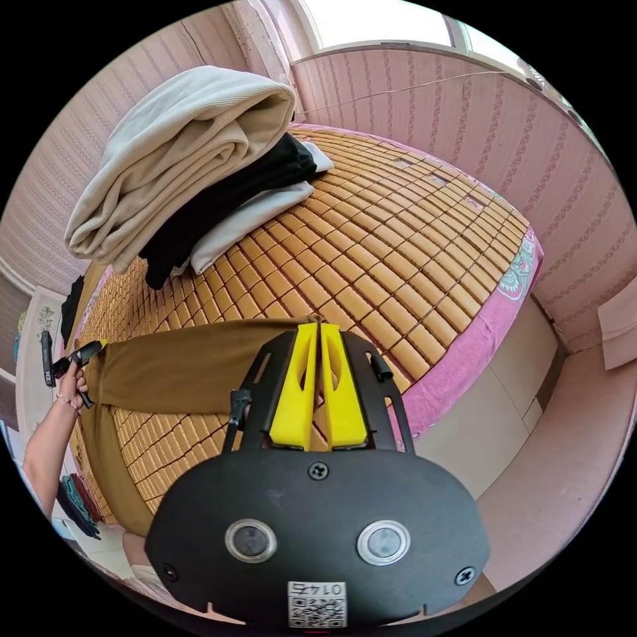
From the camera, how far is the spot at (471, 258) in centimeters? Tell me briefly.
Estimated at 16.7 cm.
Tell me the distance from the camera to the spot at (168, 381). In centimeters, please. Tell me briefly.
Close to 19.2 cm.
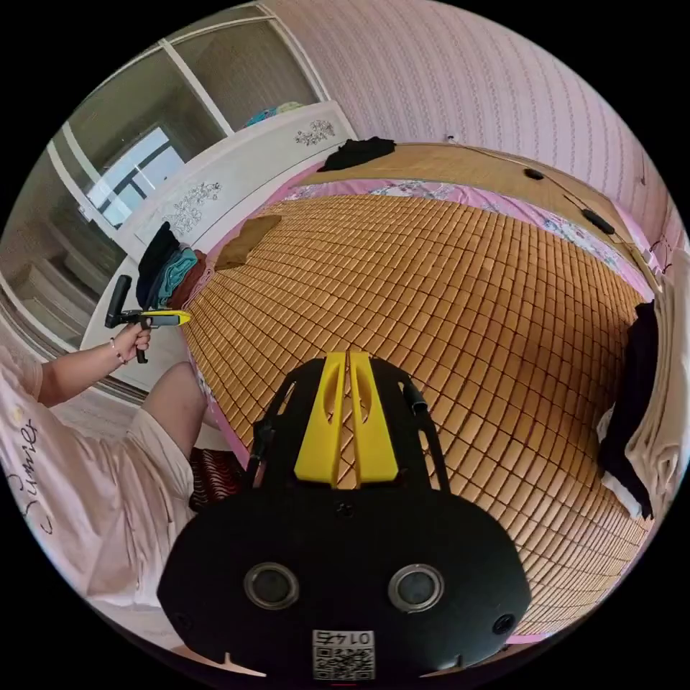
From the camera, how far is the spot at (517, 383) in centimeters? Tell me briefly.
Estimated at 21.2 cm.
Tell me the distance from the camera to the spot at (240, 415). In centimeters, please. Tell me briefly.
Close to 33.6 cm.
